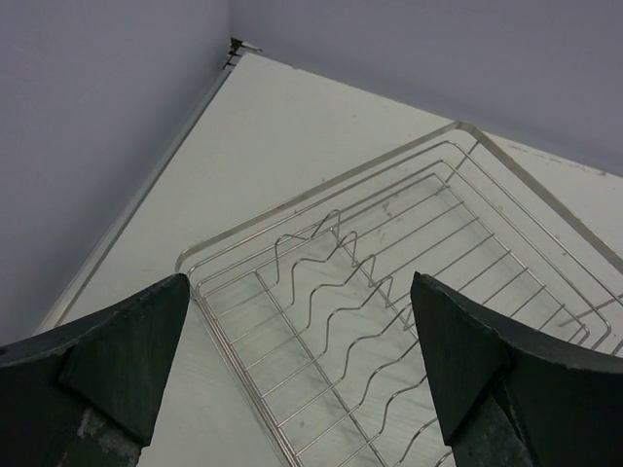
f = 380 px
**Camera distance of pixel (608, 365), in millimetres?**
~62 millimetres

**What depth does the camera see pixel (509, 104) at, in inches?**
~24.9 inches

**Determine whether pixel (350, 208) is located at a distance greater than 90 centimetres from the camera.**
nope

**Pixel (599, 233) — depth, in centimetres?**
~57.2 centimetres

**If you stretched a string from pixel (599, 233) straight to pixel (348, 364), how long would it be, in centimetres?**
~45.2 centimetres

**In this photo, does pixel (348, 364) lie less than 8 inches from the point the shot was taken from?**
nope

